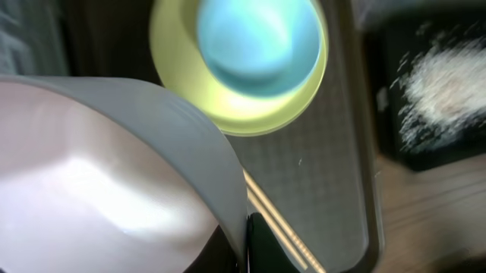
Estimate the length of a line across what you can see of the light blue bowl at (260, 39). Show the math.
Real size: about 12.5 cm
Edges: (200, 48), (320, 48)
Size in the image = 320 - 200 = 120 px
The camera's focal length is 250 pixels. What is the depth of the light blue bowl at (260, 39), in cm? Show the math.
Depth = focal length * real size / size in the image = 250 * 12.5 / 120 = 26.0 cm
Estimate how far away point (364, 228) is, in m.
0.323
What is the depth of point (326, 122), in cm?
30.2
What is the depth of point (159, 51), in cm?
25.3
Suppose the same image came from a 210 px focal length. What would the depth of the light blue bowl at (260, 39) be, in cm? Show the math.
Depth = focal length * real size / size in the image = 210 * 12.5 / 120 = 21.9 cm
